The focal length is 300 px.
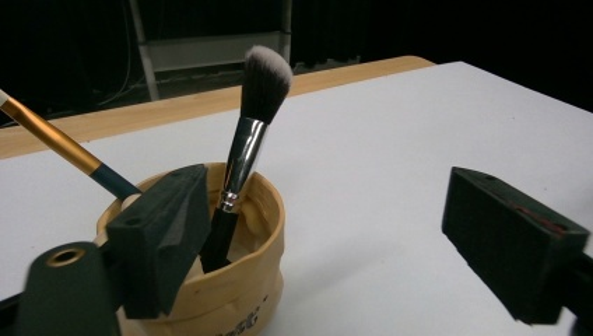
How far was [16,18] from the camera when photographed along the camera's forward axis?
114.0cm

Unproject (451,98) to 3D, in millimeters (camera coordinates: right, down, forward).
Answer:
(217, -99, 427)

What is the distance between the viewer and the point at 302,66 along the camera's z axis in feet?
7.256

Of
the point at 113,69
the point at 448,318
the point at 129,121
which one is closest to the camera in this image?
the point at 448,318

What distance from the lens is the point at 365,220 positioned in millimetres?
237

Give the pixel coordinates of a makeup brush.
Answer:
[253, 132]

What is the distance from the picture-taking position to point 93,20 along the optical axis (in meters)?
1.376

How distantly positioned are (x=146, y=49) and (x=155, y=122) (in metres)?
1.264

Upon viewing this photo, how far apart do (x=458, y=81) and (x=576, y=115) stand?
15.9cm

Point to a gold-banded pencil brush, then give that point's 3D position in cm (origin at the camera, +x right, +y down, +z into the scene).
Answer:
[66,150], at (-8.9, -0.7, 11.6)

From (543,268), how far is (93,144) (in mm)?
334

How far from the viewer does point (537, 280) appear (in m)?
0.062

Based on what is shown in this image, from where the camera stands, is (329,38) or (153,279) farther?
(329,38)

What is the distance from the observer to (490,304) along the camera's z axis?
189mm

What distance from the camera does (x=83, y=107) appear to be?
1332 millimetres

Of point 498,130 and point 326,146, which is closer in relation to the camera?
point 326,146

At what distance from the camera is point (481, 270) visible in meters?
0.078

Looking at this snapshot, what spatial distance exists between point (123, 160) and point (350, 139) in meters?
0.221

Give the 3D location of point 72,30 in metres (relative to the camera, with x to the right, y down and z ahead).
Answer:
(-0.868, -0.534, 1.160)
